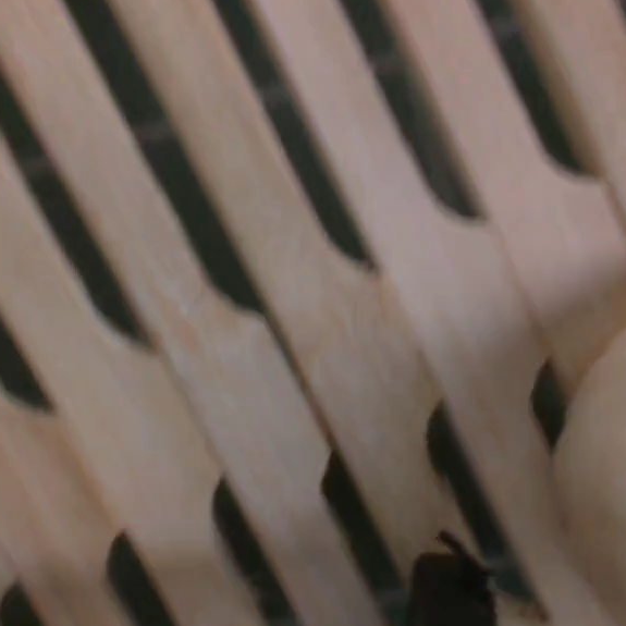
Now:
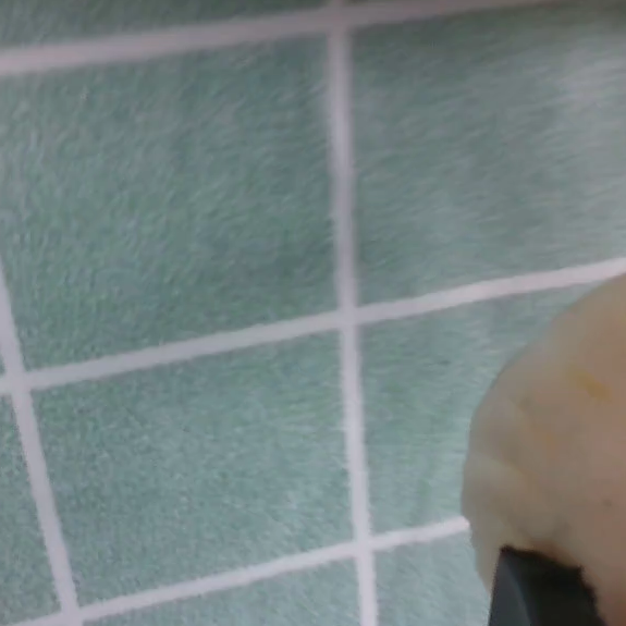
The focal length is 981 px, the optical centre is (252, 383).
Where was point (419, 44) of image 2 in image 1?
out of view
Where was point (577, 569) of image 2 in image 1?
on the gripper
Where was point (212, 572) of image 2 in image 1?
out of view
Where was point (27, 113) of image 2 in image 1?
out of view
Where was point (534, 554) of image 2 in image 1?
on the gripper
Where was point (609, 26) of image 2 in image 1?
out of view
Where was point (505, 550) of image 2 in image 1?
on the gripper
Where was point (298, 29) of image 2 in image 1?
out of view
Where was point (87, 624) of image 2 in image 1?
out of view
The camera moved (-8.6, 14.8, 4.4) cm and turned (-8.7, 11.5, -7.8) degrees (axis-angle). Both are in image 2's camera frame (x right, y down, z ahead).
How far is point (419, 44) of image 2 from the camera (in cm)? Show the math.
Same point in image 1: out of view, so can't triangulate
Estimated depth ≈ 13.3 cm
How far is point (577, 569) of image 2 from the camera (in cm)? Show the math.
Same point in image 1: it moves with the camera, so can't triangulate
Estimated depth ≈ 11.0 cm
